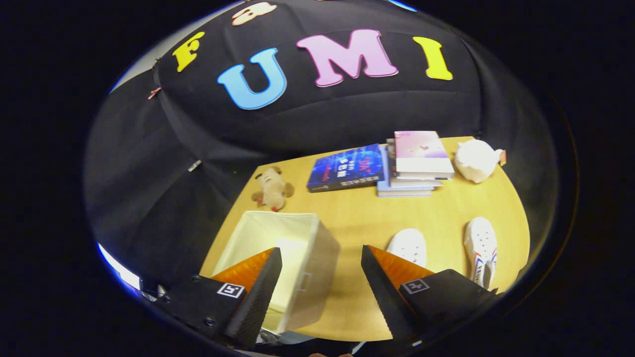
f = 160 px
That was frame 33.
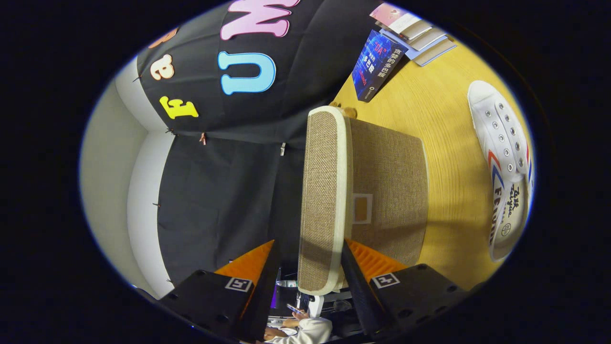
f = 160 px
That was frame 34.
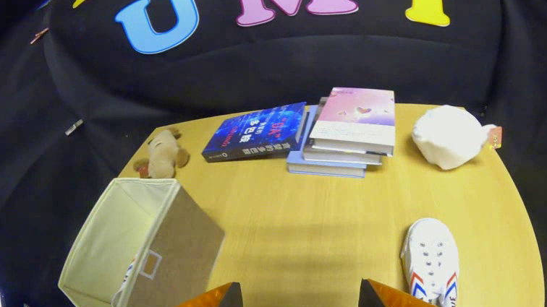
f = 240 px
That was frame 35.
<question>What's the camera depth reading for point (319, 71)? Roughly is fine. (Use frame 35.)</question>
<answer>74 centimetres, roughly.</answer>
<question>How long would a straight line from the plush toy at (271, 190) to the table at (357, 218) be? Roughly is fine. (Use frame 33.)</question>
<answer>~34 centimetres</answer>
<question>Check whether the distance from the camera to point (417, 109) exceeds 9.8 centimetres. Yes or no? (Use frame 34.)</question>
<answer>yes</answer>
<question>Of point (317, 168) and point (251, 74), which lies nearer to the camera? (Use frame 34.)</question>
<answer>Point (317, 168) is the nearer one.</answer>
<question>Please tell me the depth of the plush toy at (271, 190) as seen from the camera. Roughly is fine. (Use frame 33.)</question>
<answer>It's about 60 centimetres away.</answer>
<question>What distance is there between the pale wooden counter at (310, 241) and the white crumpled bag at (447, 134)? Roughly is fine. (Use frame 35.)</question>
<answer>Around 35 centimetres, point to point.</answer>
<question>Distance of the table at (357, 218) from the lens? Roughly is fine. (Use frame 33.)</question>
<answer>That's 45 centimetres.</answer>
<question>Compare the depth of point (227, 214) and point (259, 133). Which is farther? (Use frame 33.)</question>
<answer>The more distant is point (227, 214).</answer>
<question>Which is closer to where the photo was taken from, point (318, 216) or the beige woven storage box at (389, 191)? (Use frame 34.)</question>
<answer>Point (318, 216), I think.</answer>
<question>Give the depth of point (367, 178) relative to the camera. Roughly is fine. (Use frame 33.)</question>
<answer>48 centimetres or so.</answer>
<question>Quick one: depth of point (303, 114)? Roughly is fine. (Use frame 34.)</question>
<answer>Close to 102 centimetres.</answer>
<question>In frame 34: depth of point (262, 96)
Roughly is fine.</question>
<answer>79 centimetres, roughly.</answer>
